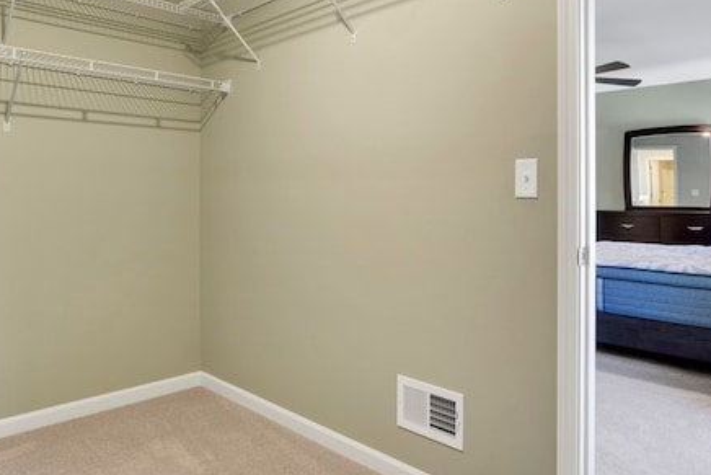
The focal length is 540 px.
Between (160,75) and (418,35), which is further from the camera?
(160,75)

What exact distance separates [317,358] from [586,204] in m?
1.41

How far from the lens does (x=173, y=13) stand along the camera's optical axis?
2972mm

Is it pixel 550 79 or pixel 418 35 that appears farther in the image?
pixel 418 35

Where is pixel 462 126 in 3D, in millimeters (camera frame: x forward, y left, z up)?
(1878, -380, 395)

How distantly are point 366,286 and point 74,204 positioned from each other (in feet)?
5.13

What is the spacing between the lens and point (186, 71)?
3.08 metres

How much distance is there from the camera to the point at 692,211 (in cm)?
569

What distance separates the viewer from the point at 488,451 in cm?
189

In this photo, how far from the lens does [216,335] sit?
10.3 ft

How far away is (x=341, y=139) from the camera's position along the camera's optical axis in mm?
2321

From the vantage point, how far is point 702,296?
11.2ft

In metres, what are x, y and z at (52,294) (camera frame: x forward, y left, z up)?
(2.70, 1.47, -0.27)

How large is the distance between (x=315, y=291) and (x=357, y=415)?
0.56 metres

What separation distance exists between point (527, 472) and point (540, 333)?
1.50 ft

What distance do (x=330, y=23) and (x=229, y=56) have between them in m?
0.85

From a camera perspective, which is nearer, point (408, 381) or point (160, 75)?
point (408, 381)

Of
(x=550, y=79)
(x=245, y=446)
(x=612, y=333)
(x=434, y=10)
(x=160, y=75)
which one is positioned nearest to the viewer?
(x=550, y=79)

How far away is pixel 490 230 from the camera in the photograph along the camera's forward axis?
1.83 m

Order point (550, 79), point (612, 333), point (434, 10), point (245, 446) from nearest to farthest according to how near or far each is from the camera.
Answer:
point (550, 79) → point (434, 10) → point (245, 446) → point (612, 333)

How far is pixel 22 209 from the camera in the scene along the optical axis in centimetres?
257

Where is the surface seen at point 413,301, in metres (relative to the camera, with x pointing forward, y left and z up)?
(2.09, -0.22, -0.24)

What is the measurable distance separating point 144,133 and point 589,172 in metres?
2.32
